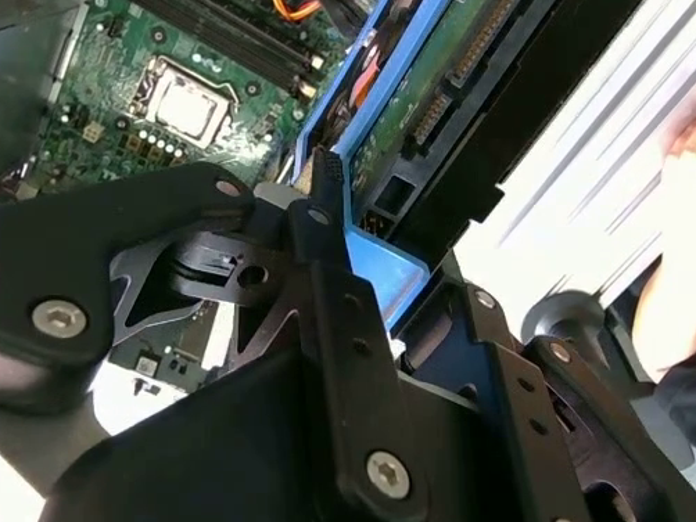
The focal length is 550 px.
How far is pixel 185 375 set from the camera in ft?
1.21

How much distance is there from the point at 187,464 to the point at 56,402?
0.02 m

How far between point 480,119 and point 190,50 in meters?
0.32

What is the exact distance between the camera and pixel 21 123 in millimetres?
390

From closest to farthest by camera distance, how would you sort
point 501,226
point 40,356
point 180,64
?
point 40,356 → point 180,64 → point 501,226

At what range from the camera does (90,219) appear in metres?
0.09

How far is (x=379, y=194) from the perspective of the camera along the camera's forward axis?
13.8 cm

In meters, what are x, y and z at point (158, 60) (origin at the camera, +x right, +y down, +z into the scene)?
(-0.136, -0.145, 0.386)

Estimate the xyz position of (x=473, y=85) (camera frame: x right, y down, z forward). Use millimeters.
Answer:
(28, -40, 124)

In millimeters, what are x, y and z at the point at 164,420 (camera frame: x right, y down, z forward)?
(-22, 19, 67)

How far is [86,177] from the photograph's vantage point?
43.6cm

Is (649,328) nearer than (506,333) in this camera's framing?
No

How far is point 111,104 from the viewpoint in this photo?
40.5 cm

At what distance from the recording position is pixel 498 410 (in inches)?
3.56

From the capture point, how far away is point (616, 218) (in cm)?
49.2

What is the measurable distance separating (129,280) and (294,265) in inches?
1.16

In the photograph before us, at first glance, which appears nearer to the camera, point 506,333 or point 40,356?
point 40,356

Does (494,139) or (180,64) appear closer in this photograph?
(494,139)

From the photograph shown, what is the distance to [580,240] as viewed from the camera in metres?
0.50

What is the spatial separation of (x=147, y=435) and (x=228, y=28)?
0.36 m

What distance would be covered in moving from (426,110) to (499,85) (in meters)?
0.02

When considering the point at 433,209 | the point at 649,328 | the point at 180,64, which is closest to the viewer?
the point at 433,209

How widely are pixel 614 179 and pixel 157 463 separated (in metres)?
0.49
